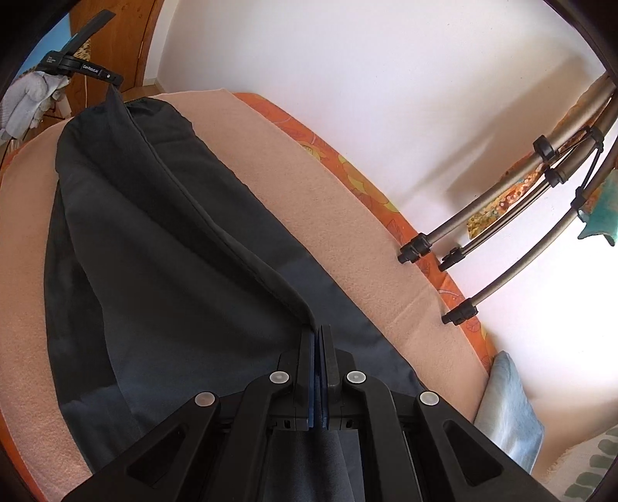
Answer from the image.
[INFO] larger camera distance the spot at pixel [157, 146] or the spot at pixel [437, 297]: spot at pixel [437, 297]
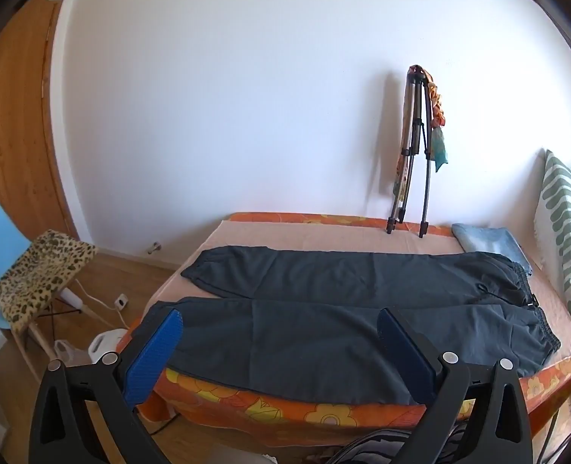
[INFO] larger camera distance the spot at pixel [393, 349] or the spot at pixel [221, 321]: spot at pixel [221, 321]
